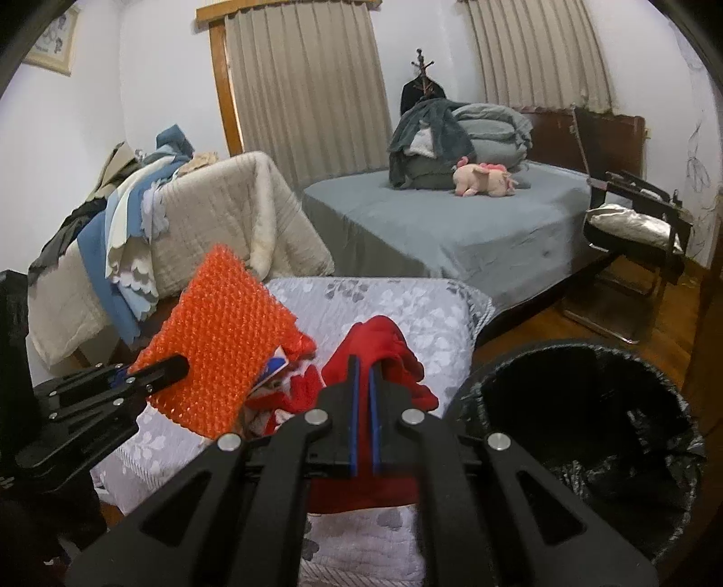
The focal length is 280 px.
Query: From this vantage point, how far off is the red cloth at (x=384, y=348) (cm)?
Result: 12 cm
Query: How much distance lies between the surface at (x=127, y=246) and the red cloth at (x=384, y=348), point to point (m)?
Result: 0.66 m
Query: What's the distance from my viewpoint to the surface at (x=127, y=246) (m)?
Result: 0.46 m
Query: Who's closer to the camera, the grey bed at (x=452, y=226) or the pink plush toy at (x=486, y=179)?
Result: the grey bed
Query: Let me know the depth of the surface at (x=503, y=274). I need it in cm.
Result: 84 cm
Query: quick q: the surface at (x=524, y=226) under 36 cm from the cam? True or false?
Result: false
